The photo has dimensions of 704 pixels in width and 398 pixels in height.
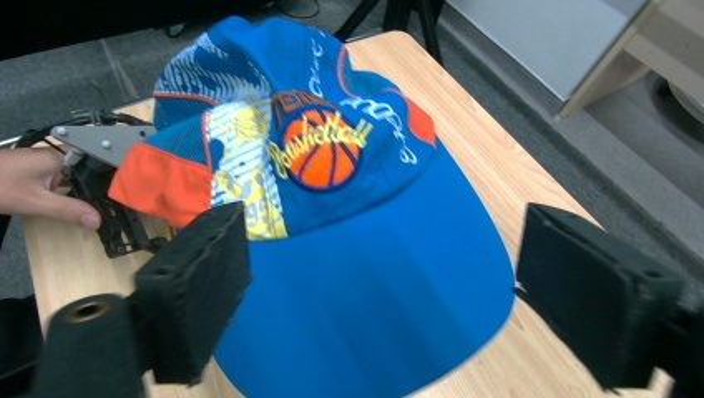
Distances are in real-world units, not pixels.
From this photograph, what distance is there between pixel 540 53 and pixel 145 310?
162.7 cm

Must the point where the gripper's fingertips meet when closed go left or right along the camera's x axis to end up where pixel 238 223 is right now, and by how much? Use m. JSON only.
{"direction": "left", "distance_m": 0.036}

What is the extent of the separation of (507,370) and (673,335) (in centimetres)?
34.4

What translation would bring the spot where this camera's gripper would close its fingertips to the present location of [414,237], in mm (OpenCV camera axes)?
(18, 10, 39)

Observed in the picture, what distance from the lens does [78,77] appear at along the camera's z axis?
4.240ft

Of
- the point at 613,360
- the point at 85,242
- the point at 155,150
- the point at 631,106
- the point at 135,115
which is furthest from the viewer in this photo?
the point at 631,106

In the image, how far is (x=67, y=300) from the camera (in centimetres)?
34.7

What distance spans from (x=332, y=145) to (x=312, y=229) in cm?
3.6

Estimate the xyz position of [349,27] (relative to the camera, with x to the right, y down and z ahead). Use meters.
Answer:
(-0.007, -0.678, 1.422)

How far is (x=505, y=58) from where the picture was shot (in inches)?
59.28

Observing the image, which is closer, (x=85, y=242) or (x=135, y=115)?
(x=85, y=242)

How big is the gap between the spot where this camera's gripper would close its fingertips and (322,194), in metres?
0.04

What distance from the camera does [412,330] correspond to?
132 mm

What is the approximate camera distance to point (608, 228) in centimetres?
119.1

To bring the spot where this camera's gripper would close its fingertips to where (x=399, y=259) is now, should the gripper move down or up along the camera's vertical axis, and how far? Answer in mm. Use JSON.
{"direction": "down", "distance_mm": 18}

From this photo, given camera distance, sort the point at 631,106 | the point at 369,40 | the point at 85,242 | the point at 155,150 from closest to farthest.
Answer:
1. the point at 155,150
2. the point at 85,242
3. the point at 369,40
4. the point at 631,106

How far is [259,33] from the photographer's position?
0.16m

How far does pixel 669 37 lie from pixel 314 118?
140.0 cm

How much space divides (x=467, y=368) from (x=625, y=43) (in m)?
1.30

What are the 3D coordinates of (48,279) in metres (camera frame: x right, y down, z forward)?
(-0.300, 0.080, 0.356)

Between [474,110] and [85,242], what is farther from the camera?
[474,110]

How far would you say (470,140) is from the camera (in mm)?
513

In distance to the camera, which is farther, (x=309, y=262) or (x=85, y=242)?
(x=85, y=242)

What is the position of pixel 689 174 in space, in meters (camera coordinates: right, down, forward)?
(1.260, -0.088, 1.335)

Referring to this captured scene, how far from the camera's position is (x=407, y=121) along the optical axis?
0.18 meters

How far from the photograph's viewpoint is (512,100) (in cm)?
147.5

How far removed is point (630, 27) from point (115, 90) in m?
1.72
